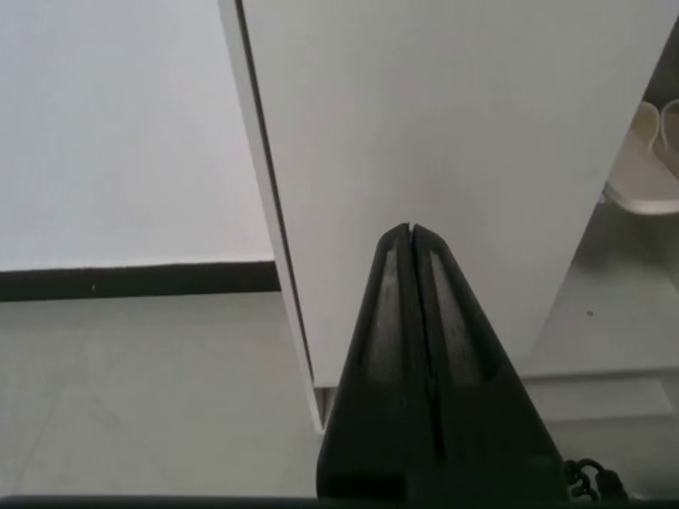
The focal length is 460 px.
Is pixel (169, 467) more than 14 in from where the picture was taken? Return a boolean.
true
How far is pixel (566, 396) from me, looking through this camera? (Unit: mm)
Somewhere near 713 mm.
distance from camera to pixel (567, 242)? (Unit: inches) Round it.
Pixel (567, 242) sits about 16 in away.
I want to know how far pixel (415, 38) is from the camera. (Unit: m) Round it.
Roughly 0.29 m.
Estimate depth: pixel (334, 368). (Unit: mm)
The depth is 548 mm.
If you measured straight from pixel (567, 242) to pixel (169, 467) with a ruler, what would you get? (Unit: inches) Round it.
Just about 25 in.
